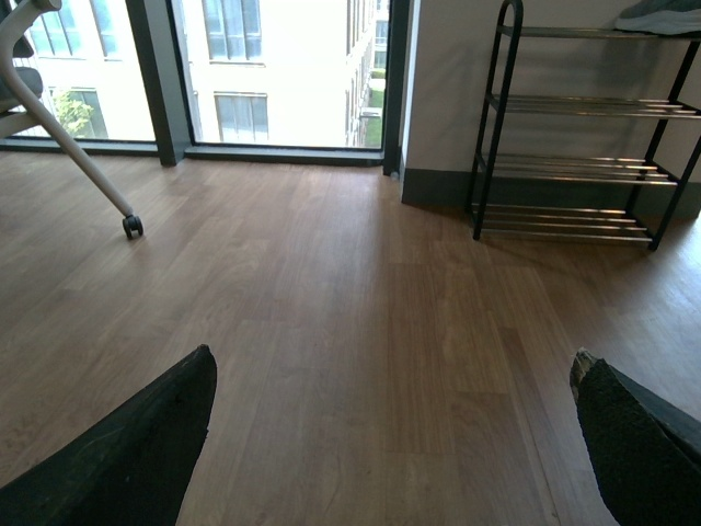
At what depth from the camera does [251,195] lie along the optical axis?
4.624 ft

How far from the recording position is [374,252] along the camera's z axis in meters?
1.106

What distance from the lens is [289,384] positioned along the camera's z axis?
2.400 feet

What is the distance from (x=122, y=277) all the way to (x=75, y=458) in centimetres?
104.4

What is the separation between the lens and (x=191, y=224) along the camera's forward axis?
1233mm

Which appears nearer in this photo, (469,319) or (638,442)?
(638,442)

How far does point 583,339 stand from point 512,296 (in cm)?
17.0

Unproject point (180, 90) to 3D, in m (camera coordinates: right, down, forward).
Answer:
(-0.637, -0.671, 1.634)

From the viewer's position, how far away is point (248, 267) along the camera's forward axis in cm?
103.6

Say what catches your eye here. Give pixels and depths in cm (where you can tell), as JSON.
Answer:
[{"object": "shoe rack", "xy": [570, 164]}, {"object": "castor", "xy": [130, 226], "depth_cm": 116.6}, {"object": "big windows", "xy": [274, 67]}]

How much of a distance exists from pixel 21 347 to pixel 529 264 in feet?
3.577

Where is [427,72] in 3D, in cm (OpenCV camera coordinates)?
(21.4, -53.6, 119.0)

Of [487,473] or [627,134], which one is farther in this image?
[627,134]

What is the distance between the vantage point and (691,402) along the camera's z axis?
701 mm

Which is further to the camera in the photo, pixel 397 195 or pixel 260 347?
pixel 397 195

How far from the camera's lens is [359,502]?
0.567m

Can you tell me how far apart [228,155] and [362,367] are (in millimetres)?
1239

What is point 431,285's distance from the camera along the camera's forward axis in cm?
98.1
